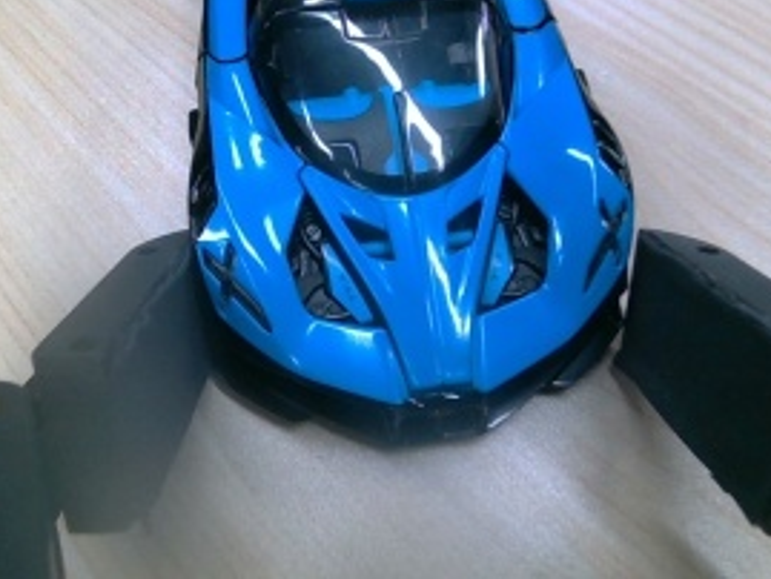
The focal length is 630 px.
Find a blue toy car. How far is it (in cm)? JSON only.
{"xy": [411, 196], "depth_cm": 9.3}
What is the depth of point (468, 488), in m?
0.10
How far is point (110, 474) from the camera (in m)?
0.06
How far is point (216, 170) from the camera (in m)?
0.09
